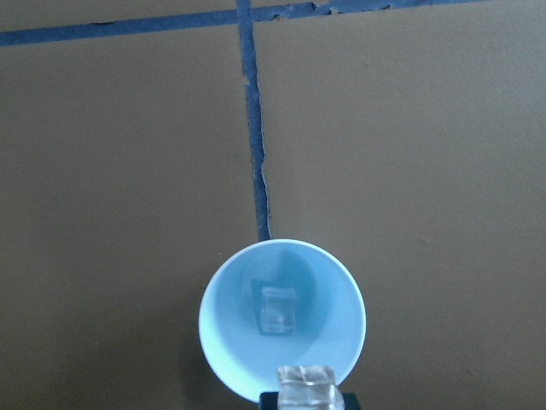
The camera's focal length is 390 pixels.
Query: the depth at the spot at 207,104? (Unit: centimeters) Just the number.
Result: 26.6
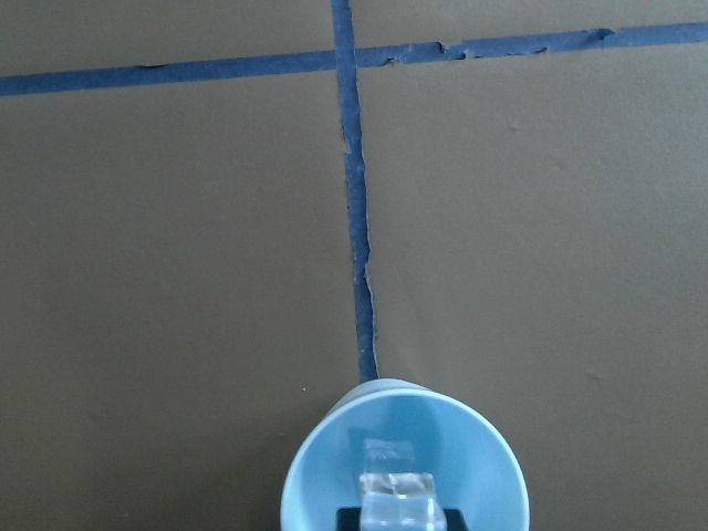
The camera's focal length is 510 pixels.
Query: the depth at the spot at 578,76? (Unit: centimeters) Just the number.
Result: 25.1
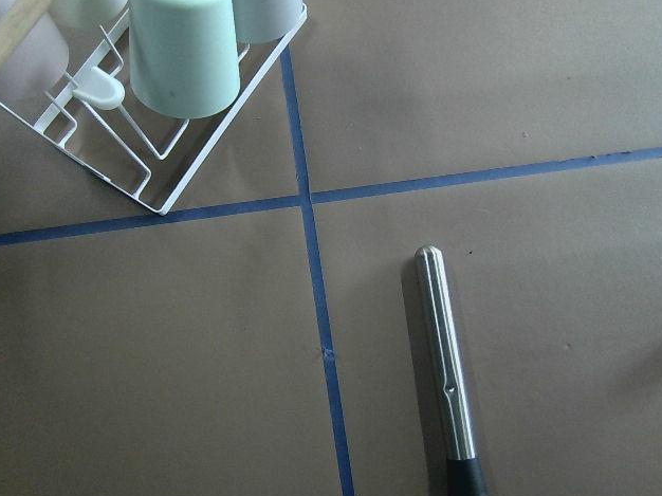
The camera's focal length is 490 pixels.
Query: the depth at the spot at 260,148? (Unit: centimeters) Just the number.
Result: 43.5
